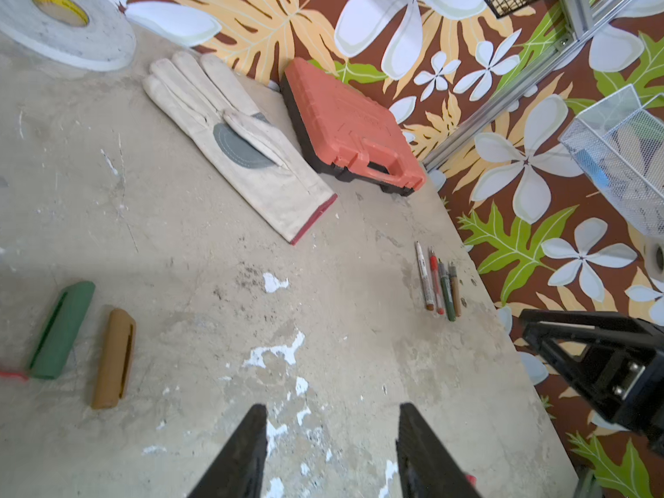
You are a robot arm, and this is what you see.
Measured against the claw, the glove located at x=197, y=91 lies left.
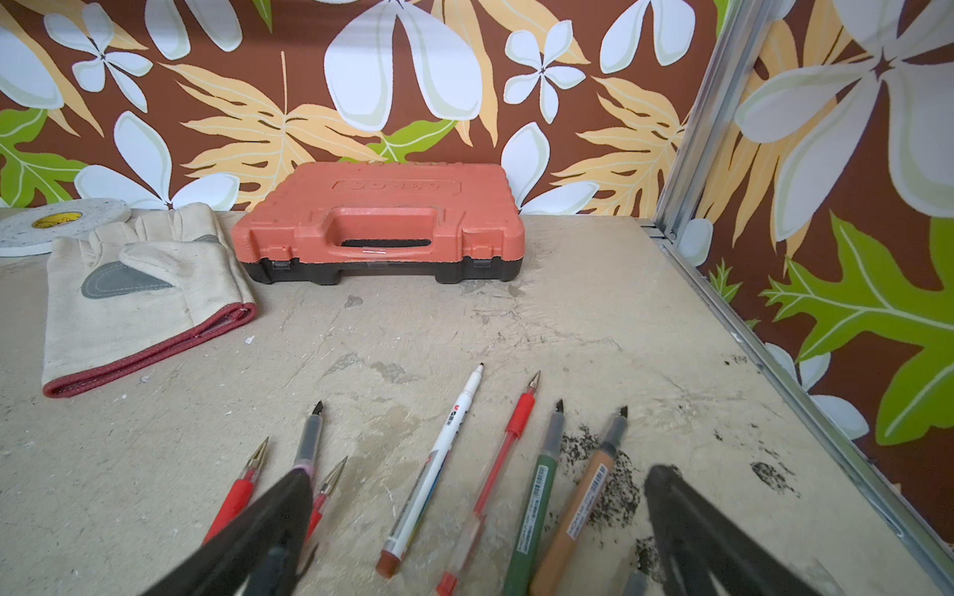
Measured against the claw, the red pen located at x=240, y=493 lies left.
